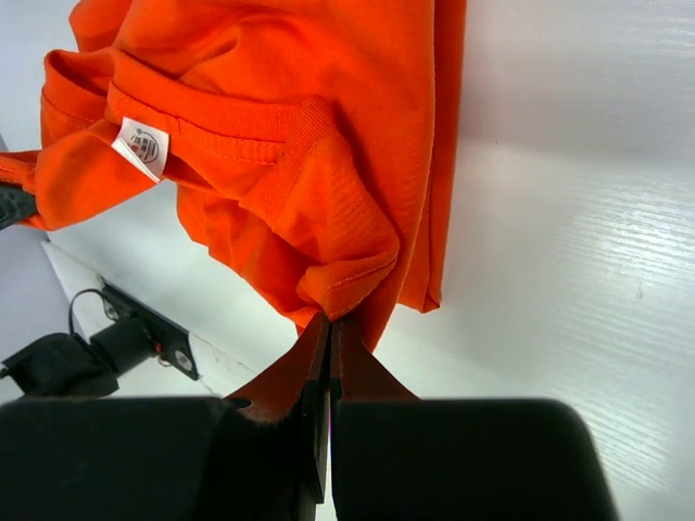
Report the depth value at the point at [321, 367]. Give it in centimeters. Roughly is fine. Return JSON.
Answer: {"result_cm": 10}
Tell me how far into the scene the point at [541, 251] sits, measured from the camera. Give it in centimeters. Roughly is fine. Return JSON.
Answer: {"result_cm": 20}
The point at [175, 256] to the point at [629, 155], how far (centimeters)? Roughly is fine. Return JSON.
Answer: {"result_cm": 39}
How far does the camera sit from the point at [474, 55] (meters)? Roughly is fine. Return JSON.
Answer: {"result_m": 0.18}
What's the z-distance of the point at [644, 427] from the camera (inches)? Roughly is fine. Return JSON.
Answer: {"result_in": 8}
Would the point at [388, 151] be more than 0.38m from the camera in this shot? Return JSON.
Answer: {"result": false}
